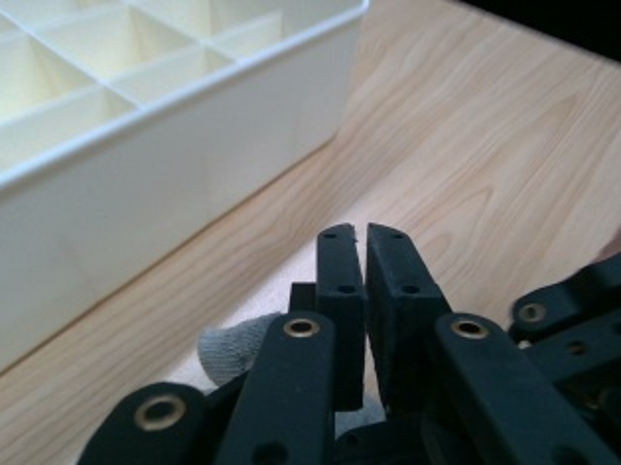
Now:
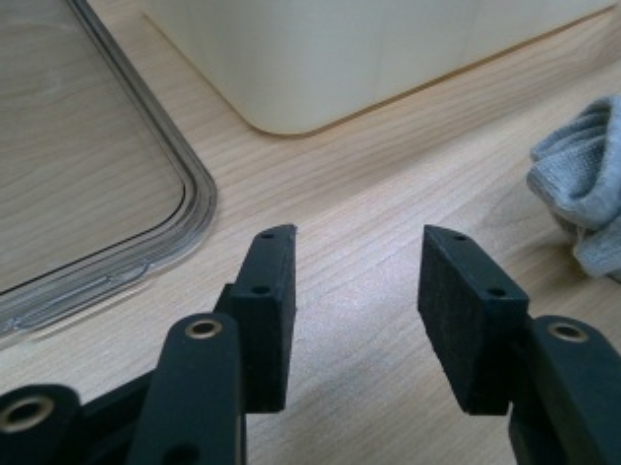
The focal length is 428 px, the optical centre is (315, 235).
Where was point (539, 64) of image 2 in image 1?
[226, 254]
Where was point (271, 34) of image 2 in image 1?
out of view
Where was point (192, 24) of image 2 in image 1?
out of view
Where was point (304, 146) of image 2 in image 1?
out of view
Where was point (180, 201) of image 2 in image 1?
out of view
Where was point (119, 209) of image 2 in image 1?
out of view
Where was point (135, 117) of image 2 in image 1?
out of view
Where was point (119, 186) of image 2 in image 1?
out of view
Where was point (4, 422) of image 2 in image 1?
on the gripper
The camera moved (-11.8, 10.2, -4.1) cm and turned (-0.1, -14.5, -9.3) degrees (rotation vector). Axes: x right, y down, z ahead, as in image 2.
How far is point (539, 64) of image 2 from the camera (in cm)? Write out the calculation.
In image 1: (226, 254)
Lens distortion: small
Corrected for the turn = (226, 254) rotated by (0.1, 14.5, 9.3) degrees = (333, 247)
Parallax in x = 333 − 539 = -206 px
Pixels from centre = 333 − 315 = 18 px
Depth = (focal length × move right − pixels from centre × move ahead) ÷ parallax = (428 × (-11.8) − 18 × (-4.1)) ÷ (-206) = (-5050.4 − (-73.8)) ÷ (-206) = -4976.6 ÷ (-206) = 24.2 cm
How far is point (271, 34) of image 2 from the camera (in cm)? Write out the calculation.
In image 1: out of view, so can't triangulate
Depth by eye ≈ 15.2 cm
